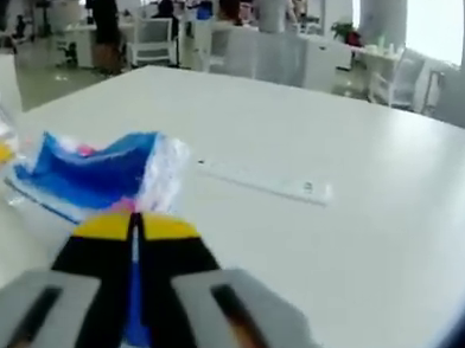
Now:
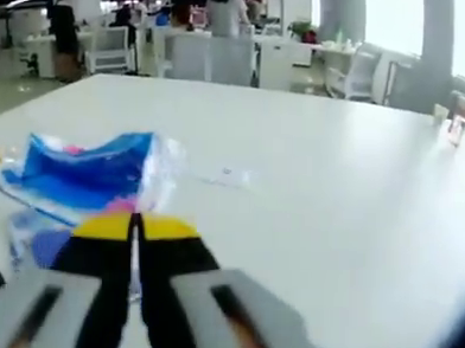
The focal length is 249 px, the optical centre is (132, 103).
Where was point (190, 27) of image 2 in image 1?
[238, 22]
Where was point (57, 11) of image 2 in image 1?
[98, 0]
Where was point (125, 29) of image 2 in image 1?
[168, 20]
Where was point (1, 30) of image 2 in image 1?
[38, 18]
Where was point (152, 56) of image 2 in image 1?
[193, 50]
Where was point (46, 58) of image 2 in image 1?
[85, 48]
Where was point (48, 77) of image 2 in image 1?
[86, 67]
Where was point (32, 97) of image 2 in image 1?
[70, 86]
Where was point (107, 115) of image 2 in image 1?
[166, 112]
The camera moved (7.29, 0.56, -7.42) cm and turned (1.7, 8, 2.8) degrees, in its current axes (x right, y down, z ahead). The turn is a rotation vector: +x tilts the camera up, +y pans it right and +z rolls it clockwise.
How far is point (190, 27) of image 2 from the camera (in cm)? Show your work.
Match in image 1: (238, 22)
Lens distortion: too large to triangulate
Estimated depth ~ 199.3 cm
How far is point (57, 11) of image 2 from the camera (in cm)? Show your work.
Match in image 1: (98, 0)
Lens distortion: too large to triangulate
Estimated depth ~ 329.8 cm
